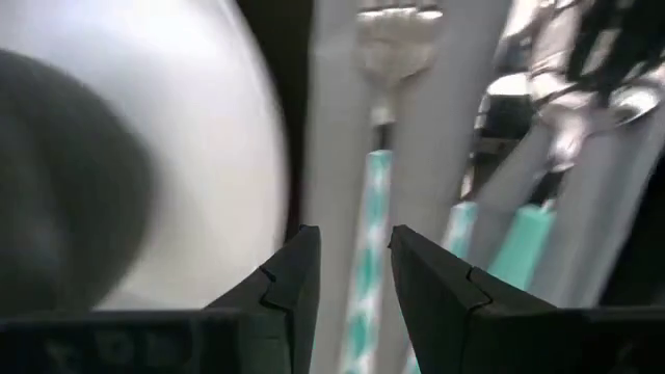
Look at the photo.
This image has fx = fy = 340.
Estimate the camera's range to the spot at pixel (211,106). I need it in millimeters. 174
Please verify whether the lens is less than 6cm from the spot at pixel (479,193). No.
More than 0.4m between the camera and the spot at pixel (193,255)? No.
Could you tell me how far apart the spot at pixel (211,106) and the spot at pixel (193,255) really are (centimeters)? 9.6
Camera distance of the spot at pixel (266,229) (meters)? 0.177
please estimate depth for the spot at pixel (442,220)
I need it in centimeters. 13.9
